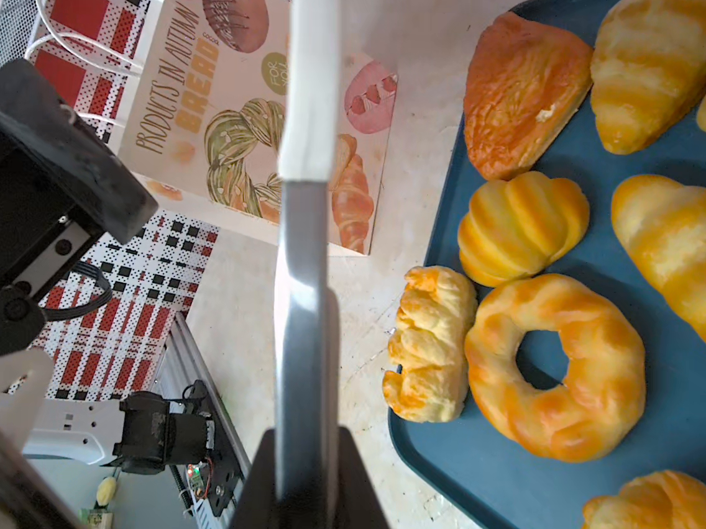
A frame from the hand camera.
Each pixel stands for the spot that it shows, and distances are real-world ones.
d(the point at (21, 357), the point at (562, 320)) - 11.0 in
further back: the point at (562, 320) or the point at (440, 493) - the point at (440, 493)
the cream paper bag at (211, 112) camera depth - 13.2 in
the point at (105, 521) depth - 32.7 in
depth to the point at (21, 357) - 5.4 in
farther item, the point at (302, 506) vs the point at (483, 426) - the point at (483, 426)
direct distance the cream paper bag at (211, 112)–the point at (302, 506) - 12.9 in
